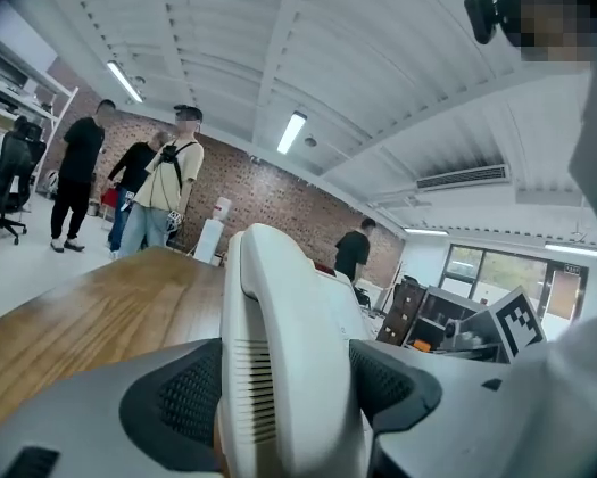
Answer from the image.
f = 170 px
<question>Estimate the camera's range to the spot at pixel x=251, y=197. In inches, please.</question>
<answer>136.7 in.</answer>
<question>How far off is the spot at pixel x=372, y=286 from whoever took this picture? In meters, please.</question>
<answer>Its depth is about 3.959 m.</answer>
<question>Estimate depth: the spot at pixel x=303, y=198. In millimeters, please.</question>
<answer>About 3735 mm from the camera.</answer>
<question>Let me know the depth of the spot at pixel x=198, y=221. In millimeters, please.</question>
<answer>Roughly 3250 mm.</answer>
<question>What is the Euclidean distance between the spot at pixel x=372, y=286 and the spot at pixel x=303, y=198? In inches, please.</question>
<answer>Around 105.4 in.</answer>
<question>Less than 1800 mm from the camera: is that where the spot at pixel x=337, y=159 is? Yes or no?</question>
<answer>no</answer>
